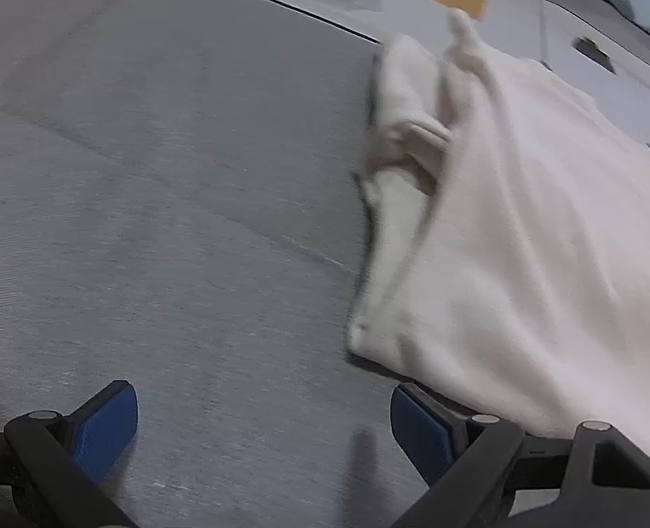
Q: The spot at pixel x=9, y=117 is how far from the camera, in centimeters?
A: That's 22.9cm.
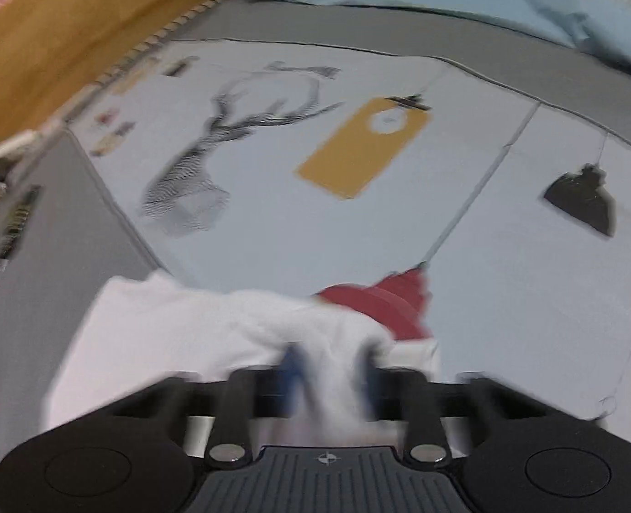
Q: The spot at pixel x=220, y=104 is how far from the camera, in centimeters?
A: That's 36.5cm.
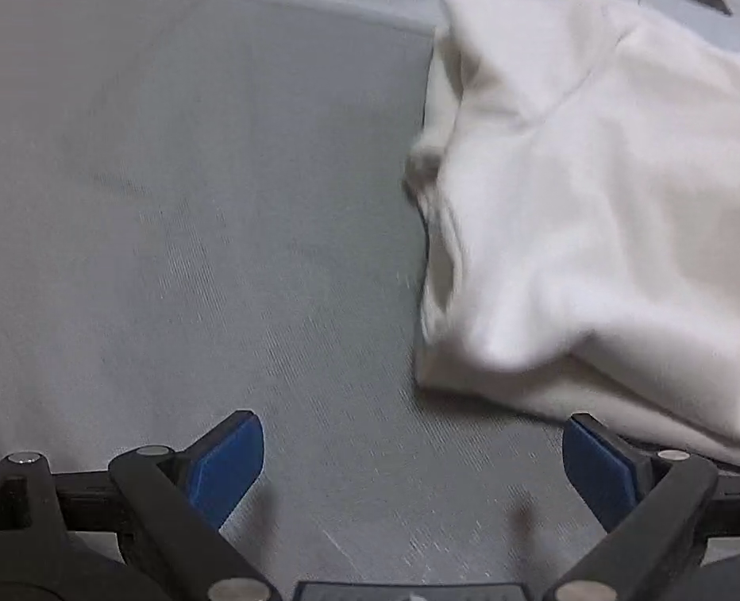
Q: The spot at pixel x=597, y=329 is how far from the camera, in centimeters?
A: That's 20.5cm.
